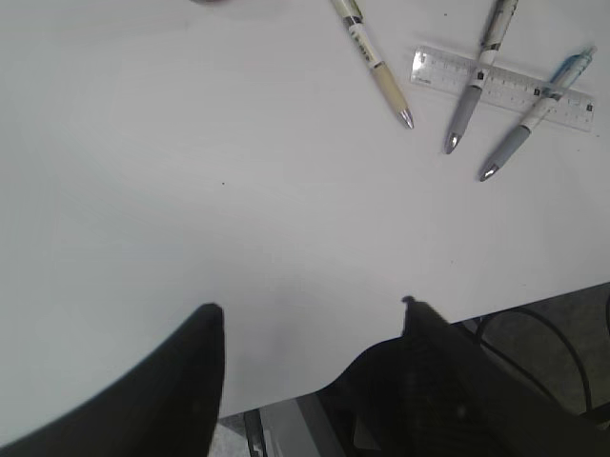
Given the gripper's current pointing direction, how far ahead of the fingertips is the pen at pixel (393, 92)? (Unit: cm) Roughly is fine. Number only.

26

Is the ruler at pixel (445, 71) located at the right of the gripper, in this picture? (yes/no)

yes

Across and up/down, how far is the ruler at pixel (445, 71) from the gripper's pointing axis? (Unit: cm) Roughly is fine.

right 11 / up 4

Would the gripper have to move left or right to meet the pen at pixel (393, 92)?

right

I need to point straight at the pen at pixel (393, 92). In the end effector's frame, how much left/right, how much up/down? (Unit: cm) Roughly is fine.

right 6 / up 3

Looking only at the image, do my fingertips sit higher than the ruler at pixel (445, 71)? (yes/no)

no

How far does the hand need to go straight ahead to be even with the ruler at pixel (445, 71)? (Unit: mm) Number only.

285

